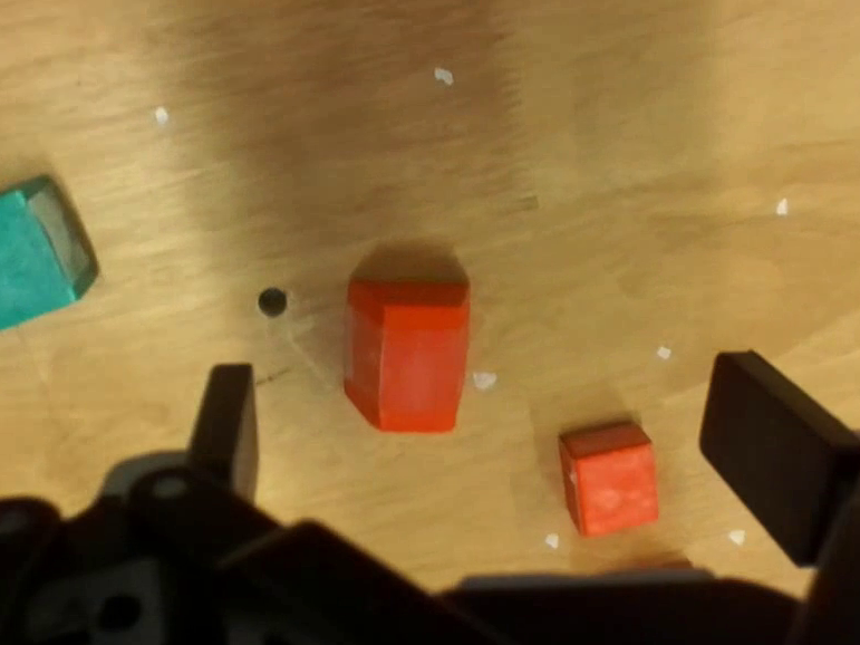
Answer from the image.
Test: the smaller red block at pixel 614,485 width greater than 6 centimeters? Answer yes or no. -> No
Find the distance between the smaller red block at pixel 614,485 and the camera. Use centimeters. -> 27.9 centimeters
